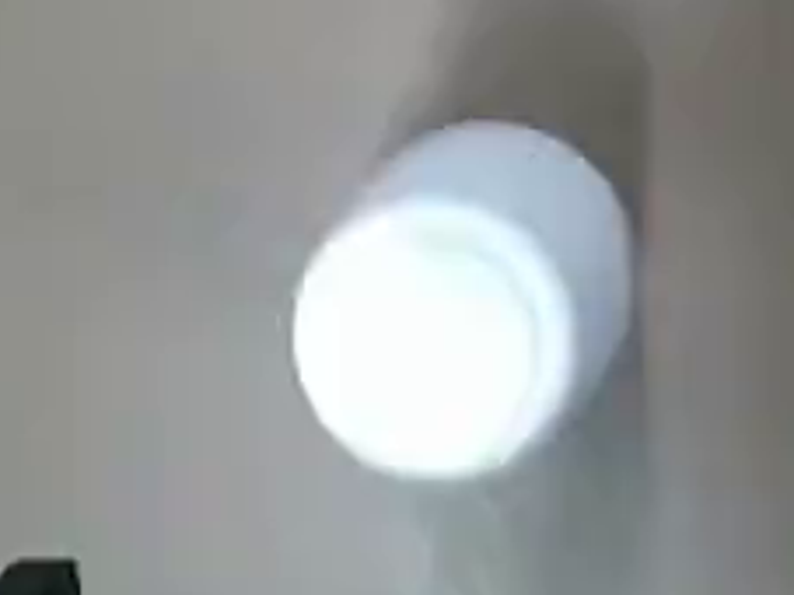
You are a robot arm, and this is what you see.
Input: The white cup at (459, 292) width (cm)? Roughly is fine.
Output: 6
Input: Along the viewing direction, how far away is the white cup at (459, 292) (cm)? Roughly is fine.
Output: 26
